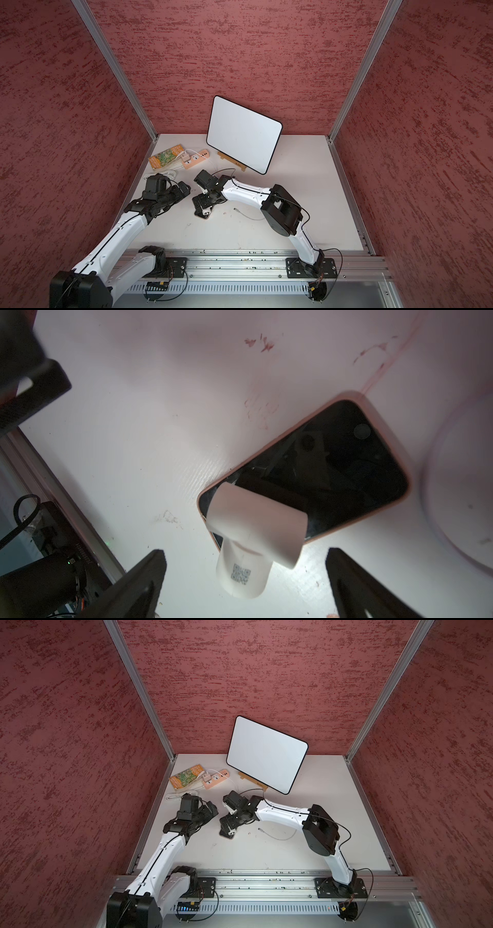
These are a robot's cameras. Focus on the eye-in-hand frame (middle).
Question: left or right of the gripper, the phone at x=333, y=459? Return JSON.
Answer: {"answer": "right"}

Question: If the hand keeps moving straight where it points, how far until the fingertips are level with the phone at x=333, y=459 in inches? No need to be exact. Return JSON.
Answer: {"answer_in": 2}

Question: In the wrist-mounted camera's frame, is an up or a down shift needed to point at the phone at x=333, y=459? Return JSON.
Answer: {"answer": "up"}

